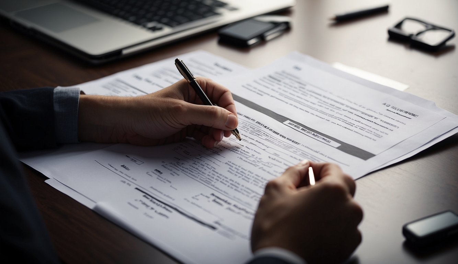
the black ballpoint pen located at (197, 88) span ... 12.8 cm
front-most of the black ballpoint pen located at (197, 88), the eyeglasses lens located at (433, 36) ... the black ballpoint pen
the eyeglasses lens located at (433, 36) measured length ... 5.3 cm
